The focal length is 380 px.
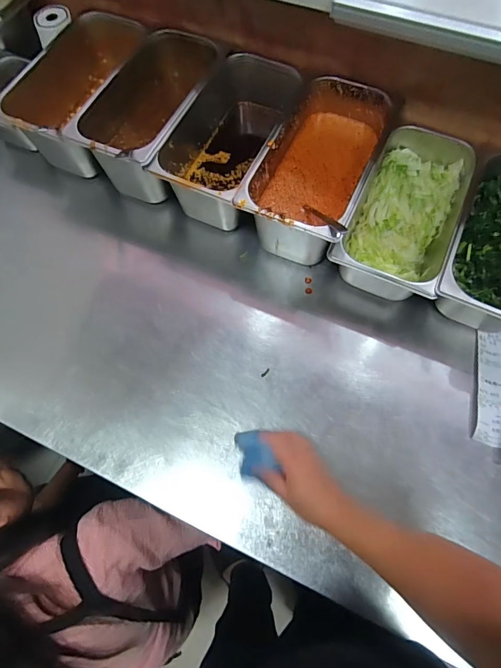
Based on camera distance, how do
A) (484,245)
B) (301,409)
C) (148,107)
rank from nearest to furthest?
1. (301,409)
2. (484,245)
3. (148,107)

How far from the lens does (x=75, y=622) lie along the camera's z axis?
0.605m

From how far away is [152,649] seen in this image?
28.93 inches

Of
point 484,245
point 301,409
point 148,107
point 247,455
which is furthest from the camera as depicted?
point 148,107

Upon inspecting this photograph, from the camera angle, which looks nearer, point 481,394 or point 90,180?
point 481,394

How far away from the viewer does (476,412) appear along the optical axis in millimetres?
579

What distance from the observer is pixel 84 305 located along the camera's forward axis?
729 mm

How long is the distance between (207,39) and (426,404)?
741 mm

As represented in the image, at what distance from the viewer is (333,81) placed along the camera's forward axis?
2.127 feet

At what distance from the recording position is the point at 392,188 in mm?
675

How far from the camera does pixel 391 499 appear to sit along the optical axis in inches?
22.04

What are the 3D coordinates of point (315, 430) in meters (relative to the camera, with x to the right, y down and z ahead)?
(0.102, 0.151, 0.591)

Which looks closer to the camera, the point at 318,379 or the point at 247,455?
the point at 247,455

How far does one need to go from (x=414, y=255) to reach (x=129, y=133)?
1.879 feet

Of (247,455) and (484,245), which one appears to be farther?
(484,245)

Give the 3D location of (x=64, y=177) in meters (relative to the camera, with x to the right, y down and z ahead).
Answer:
(-0.392, -0.331, 0.798)

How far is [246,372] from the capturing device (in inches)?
24.56

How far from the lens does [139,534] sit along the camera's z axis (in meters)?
0.658

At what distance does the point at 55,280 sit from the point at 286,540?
2.104 feet

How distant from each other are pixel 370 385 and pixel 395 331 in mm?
106

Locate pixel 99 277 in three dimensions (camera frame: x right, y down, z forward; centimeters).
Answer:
(-30.8, -11.5, 77.2)

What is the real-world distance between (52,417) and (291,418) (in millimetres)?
381

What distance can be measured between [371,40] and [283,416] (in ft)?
1.961
